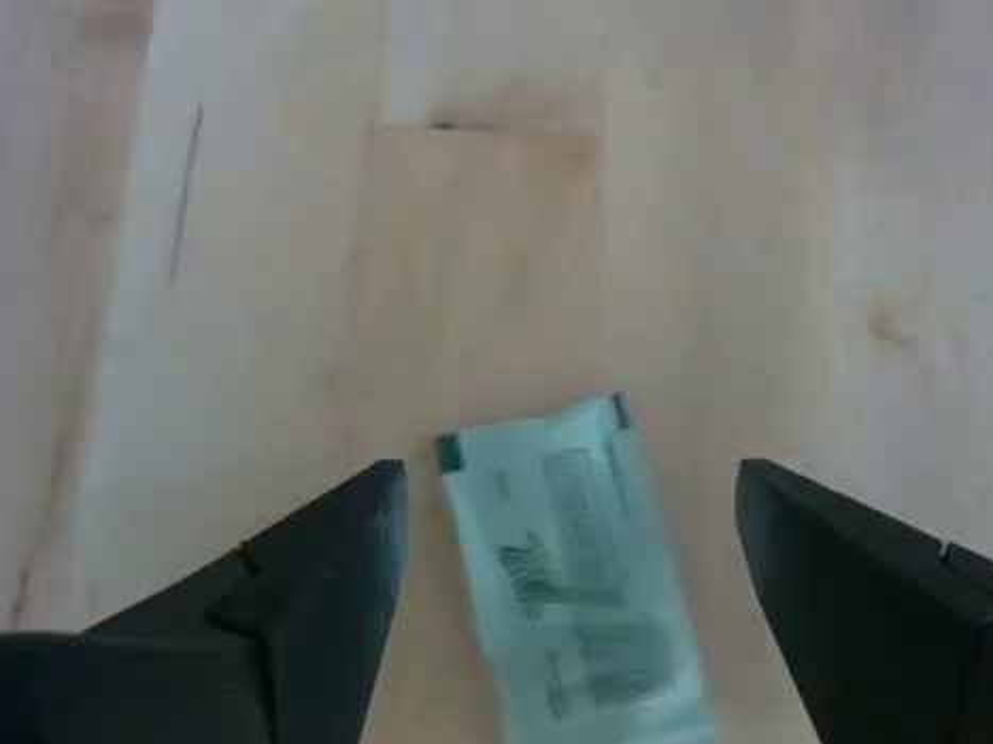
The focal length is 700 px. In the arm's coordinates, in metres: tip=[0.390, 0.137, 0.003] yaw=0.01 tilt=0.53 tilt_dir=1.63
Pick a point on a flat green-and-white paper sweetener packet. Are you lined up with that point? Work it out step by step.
Flat green-and-white paper sweetener packet: at (570, 575)
Where the gripper would land: (586, 498)
Offset right in the image ≈ -0.002 m
Offset up in the image ≈ -0.013 m
Image right, in the arm's axes = (cos(yaw), sin(yaw)) = (cos(0.01), sin(0.01)) = (1.000, 0.010)
Image up, in the arm's axes = (-sin(yaw), cos(yaw)) = (-0.010, 1.000)
Move = offset right × image right + offset up × image up = -0.002 × (1.000, 0.010) + (-0.013) × (-0.010, 1.000) = (-0.002, -0.013) m
Goal = tip + move = (0.390, 0.137) + (-0.002, -0.013) = (0.388, 0.124) m
Length of the move = √((-0.002)² + (-0.013)²) = 0.013 m
Lined up (within 0.02 m)? 0.013 < 0.02, so yes
